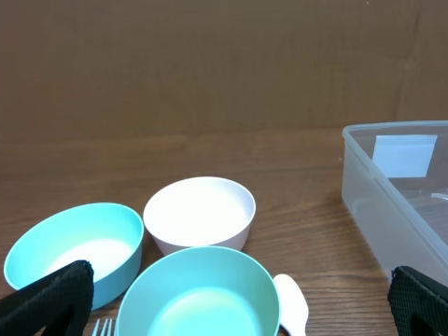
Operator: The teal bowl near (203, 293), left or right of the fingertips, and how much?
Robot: 3.6 centimeters to the left
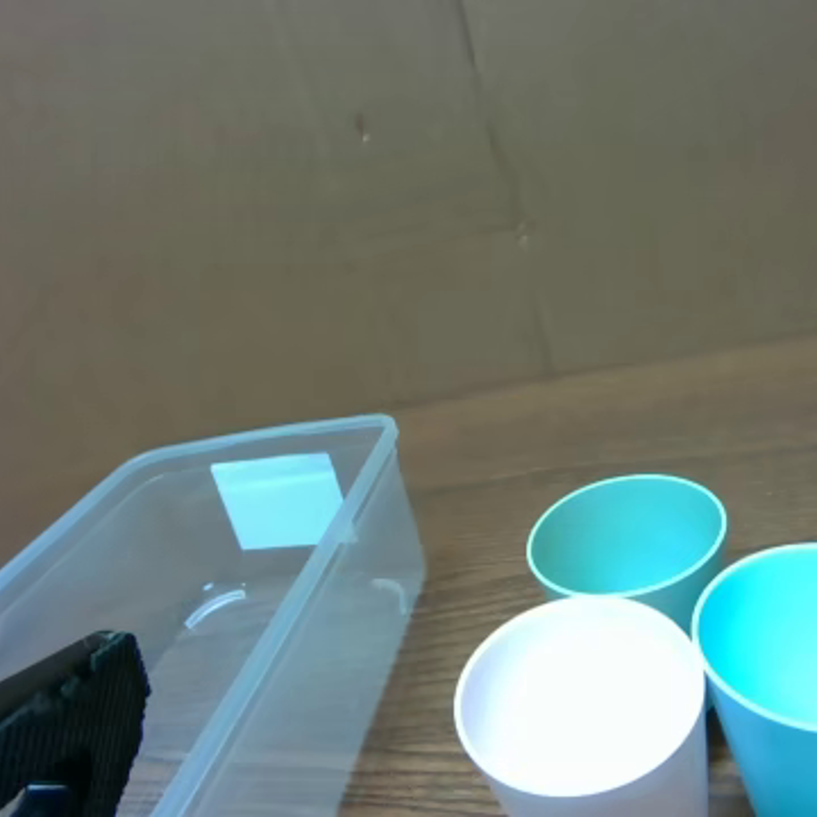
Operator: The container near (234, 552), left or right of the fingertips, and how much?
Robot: 16.1 centimeters to the left
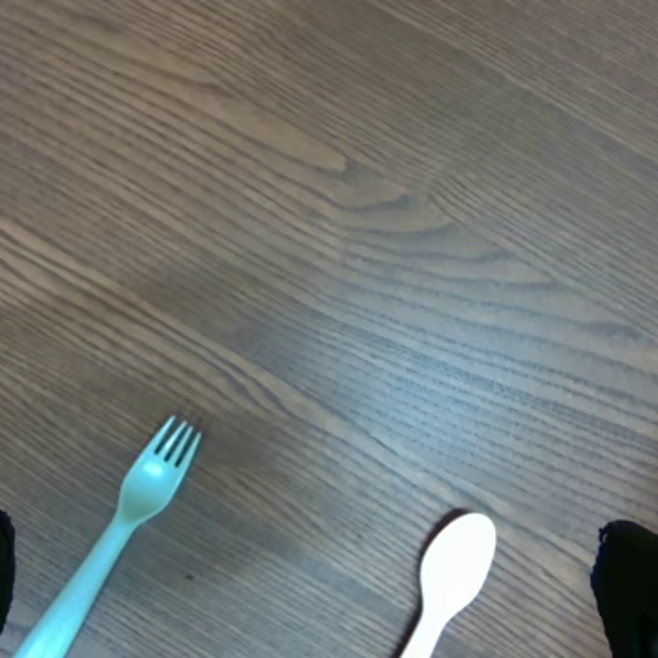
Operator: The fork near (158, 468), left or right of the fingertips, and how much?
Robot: 7.5 centimeters to the left
